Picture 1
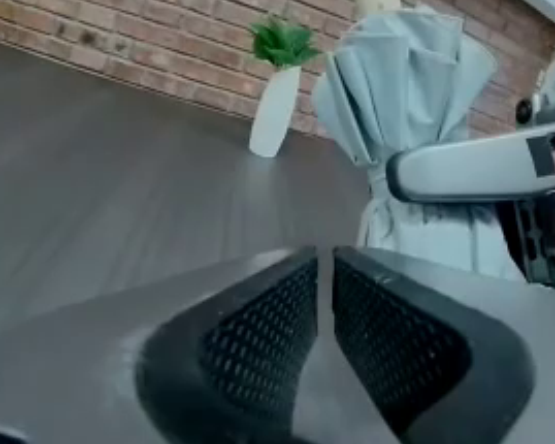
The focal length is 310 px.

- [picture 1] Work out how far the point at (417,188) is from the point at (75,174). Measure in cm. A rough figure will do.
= 46
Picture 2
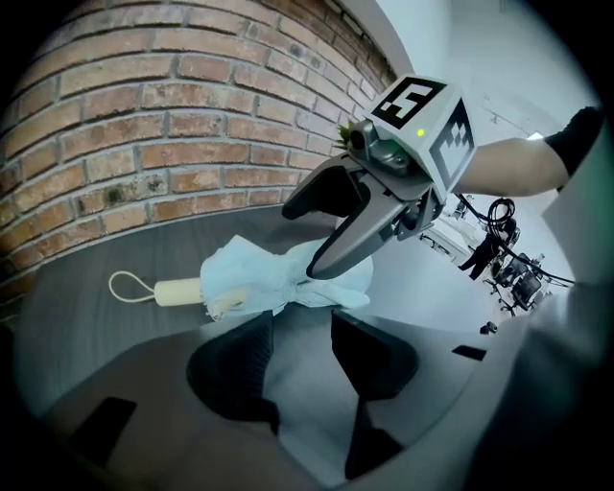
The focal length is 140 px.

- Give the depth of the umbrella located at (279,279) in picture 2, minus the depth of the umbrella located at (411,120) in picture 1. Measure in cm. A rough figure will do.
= 4
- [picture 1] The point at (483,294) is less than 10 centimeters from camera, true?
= yes
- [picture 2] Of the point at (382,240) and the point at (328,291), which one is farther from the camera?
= point at (328,291)
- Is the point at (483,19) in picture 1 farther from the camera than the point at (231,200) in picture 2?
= yes
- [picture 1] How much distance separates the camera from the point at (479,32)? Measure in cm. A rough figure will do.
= 75
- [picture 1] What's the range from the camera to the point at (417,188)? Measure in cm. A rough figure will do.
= 13
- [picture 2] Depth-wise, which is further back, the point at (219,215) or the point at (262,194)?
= point at (262,194)
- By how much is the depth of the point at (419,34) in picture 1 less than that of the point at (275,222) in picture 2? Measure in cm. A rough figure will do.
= 26
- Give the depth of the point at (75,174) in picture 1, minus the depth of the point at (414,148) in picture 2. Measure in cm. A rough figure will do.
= 35
